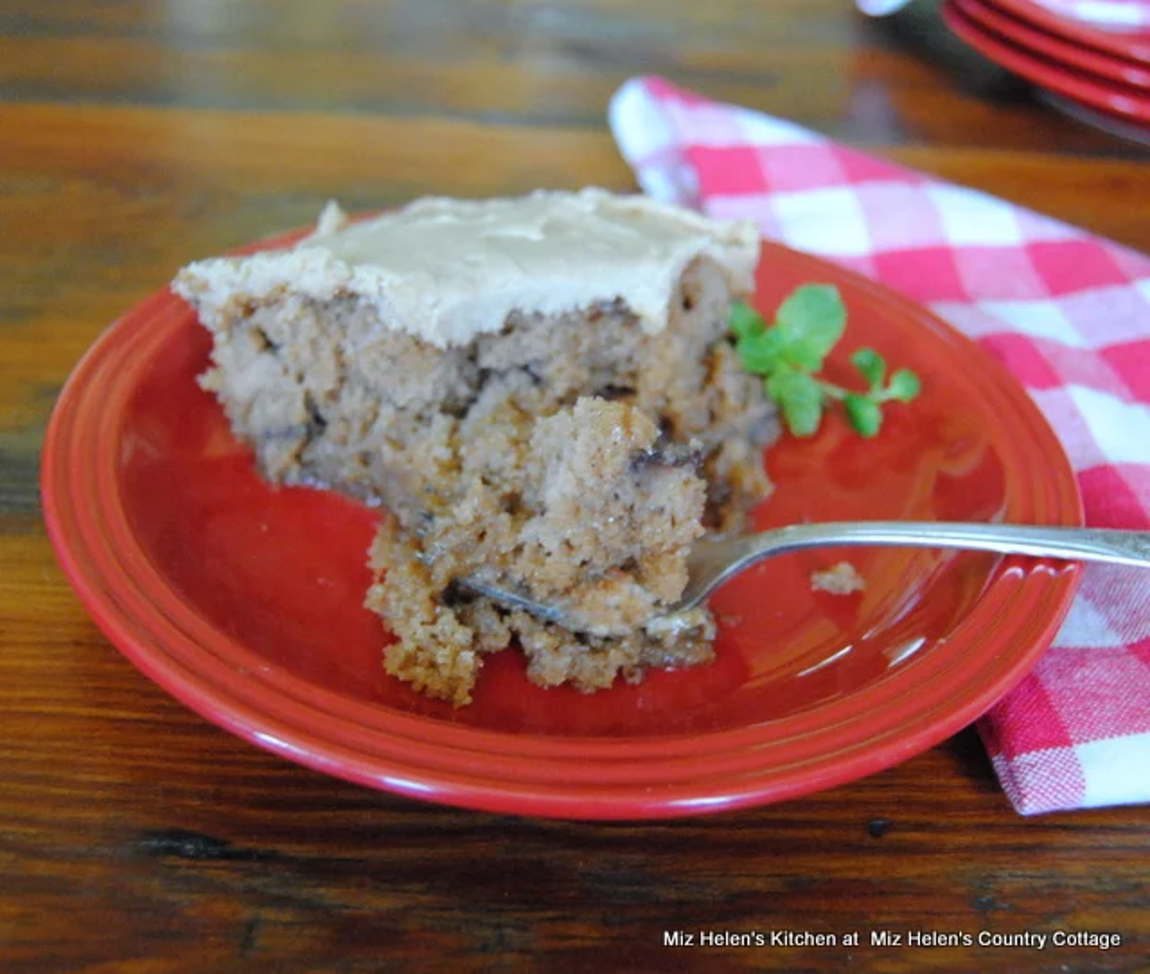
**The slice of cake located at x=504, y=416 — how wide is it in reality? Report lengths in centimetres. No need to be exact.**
I'd say 11 centimeters.

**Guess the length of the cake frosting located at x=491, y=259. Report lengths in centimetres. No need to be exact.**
10 centimeters end to end.

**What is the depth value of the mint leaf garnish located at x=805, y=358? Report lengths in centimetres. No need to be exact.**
Approximately 32 centimeters.

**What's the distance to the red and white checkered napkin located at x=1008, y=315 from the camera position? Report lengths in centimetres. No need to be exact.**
About 36 centimeters.

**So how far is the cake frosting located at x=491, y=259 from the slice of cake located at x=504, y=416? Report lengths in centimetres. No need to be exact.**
Somewhere around 3 centimeters.

